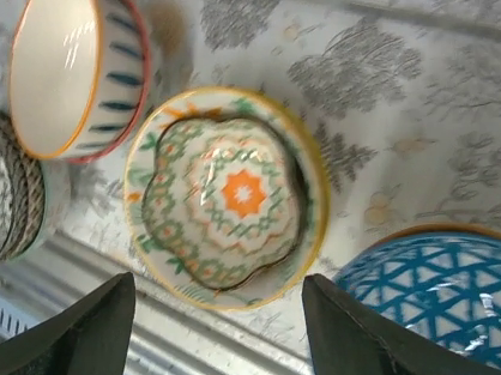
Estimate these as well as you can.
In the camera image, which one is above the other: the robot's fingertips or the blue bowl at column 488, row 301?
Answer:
the robot's fingertips
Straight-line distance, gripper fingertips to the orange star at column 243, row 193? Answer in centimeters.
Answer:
13.4 centimetres
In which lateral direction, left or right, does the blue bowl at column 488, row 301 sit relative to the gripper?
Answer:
right
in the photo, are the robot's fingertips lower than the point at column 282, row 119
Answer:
yes
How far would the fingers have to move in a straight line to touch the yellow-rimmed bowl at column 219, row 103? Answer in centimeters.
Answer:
11.7 centimetres
